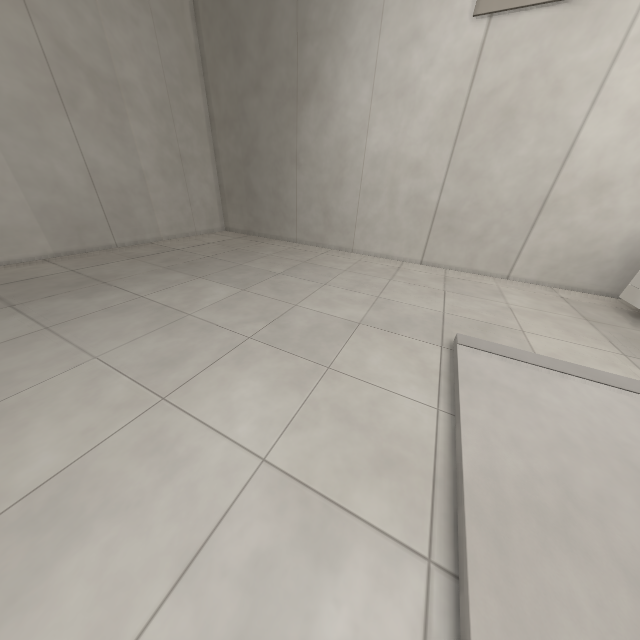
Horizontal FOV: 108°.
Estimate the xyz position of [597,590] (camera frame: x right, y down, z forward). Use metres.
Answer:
(0.389, 0.379, 0.321)

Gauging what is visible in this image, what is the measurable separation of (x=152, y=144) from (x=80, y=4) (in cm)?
66.4

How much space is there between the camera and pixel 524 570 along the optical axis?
33.4 centimetres

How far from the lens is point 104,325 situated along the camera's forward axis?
0.877m

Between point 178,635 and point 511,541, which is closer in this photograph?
point 178,635

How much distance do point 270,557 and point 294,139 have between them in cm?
244.1

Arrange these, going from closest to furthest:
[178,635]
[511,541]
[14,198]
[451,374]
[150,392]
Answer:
1. [178,635]
2. [511,541]
3. [150,392]
4. [451,374]
5. [14,198]

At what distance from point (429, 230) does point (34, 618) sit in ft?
7.156

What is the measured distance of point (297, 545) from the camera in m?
0.372

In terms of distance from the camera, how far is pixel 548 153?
1329mm

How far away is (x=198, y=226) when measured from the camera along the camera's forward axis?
7.750 ft

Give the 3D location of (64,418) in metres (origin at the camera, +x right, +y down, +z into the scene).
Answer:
(-0.602, 0.232, 0.539)

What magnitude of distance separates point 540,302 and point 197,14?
3.301 metres

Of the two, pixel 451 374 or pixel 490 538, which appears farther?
pixel 451 374

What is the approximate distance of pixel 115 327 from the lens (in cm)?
87.0

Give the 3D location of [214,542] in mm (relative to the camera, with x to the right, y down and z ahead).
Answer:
(-170, 359, 370)

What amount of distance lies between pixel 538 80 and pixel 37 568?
2.469m

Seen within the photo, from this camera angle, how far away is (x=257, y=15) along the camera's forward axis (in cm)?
166.4

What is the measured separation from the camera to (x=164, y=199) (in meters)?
2.012

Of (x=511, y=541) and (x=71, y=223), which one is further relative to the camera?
(x=71, y=223)

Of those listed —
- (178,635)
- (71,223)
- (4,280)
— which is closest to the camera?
(178,635)

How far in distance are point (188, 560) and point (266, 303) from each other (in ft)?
2.919

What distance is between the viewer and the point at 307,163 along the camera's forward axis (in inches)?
76.62
